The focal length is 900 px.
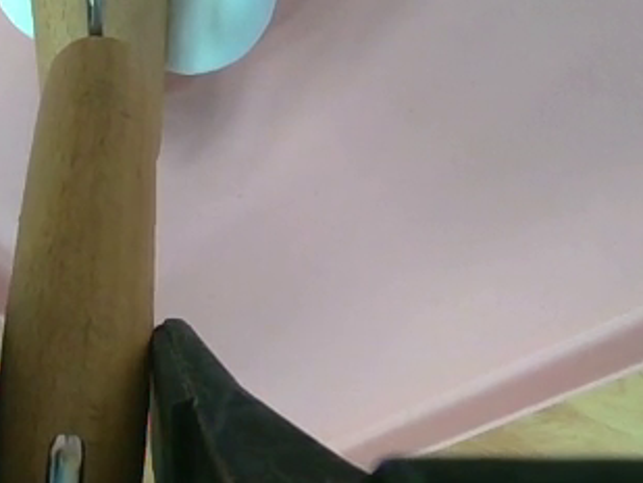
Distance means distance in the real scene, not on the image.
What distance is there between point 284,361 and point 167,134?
95 mm

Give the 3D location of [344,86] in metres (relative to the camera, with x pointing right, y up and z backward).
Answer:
(0.005, 0.040, -0.236)

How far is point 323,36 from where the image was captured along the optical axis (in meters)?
0.226

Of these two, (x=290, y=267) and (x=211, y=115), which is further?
(x=290, y=267)

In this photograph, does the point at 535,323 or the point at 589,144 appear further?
the point at 535,323

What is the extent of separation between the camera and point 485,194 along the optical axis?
10.08 inches

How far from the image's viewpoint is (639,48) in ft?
0.743

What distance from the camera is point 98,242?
0.135 m

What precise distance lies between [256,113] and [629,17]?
89mm

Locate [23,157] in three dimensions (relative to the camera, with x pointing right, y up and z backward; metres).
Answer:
(-0.089, 0.025, -0.257)

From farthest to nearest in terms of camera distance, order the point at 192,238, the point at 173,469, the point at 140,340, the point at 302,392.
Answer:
the point at 302,392, the point at 192,238, the point at 140,340, the point at 173,469

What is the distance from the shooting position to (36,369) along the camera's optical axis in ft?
0.397

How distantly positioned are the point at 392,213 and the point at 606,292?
0.208ft

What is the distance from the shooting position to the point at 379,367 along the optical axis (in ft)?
0.994

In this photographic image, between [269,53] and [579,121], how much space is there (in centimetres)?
7.8

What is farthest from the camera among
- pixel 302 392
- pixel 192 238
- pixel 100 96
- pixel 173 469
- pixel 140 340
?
pixel 302 392

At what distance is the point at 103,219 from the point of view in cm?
13.8

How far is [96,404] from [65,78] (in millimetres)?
66

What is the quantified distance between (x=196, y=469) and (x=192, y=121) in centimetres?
16.8

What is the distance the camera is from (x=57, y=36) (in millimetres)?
166

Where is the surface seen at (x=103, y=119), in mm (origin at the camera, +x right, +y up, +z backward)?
(-38, 21, -151)

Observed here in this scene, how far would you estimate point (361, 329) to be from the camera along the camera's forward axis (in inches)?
11.51

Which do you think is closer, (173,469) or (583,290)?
(173,469)
